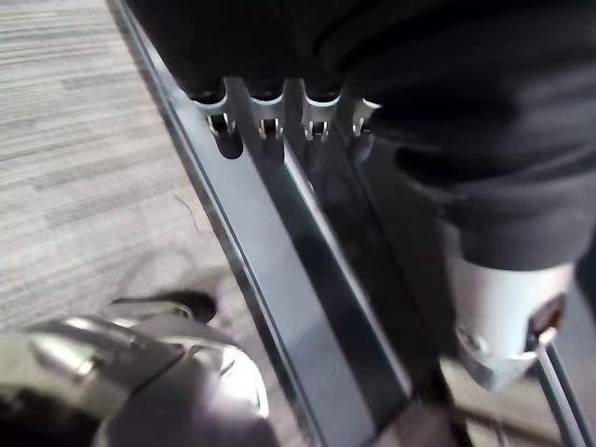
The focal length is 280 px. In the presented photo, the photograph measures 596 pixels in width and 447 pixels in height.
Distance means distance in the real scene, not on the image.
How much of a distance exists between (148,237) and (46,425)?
1.555 feet

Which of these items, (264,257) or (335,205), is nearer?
(264,257)

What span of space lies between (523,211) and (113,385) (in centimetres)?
21.7

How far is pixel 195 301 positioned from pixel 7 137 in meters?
0.46

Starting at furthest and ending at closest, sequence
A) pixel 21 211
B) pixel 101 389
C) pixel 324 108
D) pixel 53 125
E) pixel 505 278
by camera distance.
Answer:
pixel 53 125 > pixel 21 211 > pixel 101 389 > pixel 324 108 > pixel 505 278

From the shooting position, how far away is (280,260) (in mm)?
526

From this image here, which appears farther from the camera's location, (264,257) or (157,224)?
(157,224)

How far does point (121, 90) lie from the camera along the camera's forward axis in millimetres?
607

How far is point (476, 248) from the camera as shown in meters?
0.07

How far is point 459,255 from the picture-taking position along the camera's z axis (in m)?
0.08

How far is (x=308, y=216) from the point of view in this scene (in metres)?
0.57

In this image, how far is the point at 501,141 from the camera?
5.2 cm

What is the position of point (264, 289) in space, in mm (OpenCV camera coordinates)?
(-75, 99, 500)

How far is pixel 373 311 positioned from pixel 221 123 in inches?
20.75

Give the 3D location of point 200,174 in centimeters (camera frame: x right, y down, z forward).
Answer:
(-18.8, -10.5, 50.3)

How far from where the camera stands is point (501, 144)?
5.3 centimetres

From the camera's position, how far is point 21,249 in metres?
0.49

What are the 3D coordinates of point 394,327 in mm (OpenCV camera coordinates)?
(185, 197, 595)

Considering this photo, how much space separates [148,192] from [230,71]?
599 millimetres

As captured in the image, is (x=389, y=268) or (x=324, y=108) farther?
(x=389, y=268)

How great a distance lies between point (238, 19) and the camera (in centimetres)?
6.1

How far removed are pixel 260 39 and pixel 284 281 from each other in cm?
47.4

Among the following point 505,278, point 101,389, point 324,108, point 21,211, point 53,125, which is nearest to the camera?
point 505,278
